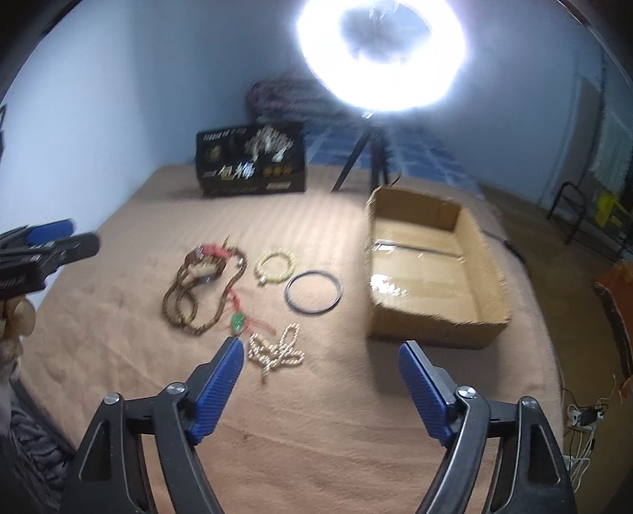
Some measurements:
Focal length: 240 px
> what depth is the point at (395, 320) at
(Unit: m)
Roughly 0.222 meters.
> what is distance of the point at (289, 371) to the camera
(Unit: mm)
The depth is 238 millimeters.
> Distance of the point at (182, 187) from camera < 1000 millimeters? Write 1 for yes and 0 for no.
1
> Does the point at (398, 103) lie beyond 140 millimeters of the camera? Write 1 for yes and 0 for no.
1
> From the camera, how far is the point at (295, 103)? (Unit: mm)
It's roughly 958 millimeters from the lens.
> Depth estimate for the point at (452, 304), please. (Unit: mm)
Its depth is about 286 millimeters.
